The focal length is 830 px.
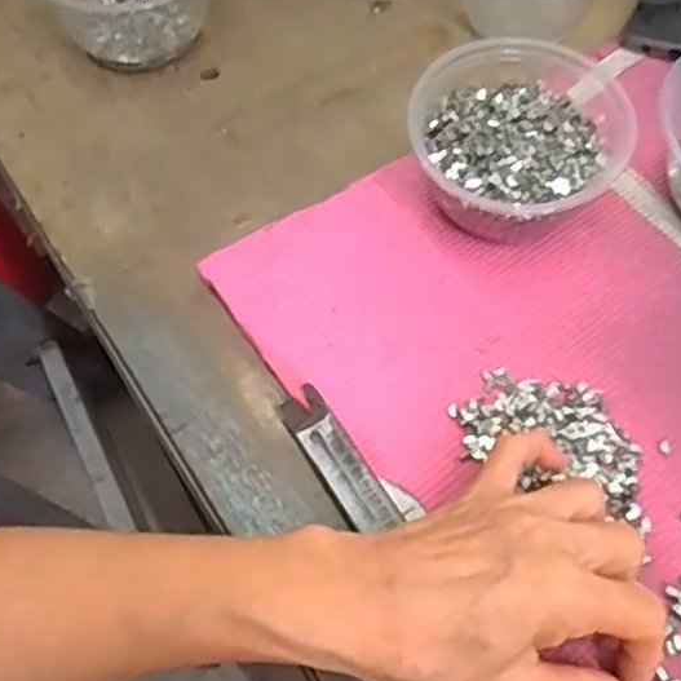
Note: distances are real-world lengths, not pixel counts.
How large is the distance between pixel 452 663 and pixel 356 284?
20.6 cm

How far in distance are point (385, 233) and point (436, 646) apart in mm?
233

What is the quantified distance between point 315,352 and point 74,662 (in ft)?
0.58

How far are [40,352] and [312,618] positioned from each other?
32.42 inches

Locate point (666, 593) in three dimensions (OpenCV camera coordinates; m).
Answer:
(0.140, 0.109, 0.355)

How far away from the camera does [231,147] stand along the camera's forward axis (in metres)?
0.50

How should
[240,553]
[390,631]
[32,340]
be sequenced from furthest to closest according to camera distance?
[32,340] → [240,553] → [390,631]

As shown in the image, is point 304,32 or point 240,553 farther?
point 304,32

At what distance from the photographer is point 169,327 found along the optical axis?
1.441ft

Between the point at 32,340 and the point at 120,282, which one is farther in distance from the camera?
the point at 32,340

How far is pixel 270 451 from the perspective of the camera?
0.40m

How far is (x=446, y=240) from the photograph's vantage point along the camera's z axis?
0.45 m

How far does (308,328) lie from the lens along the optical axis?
1.390 feet

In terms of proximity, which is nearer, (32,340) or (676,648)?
(676,648)

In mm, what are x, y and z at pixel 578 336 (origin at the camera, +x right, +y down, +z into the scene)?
(121, -2, 419)

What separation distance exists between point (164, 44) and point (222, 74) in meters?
0.04

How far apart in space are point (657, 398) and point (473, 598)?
167 millimetres

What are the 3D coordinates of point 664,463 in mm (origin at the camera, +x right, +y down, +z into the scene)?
(152, 57, 385)

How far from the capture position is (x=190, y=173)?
0.48 meters

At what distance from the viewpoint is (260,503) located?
15.42 inches

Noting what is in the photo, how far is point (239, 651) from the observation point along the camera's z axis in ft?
0.98

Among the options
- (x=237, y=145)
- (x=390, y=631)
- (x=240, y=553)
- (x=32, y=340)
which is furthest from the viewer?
(x=32, y=340)

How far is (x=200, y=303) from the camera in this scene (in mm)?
444
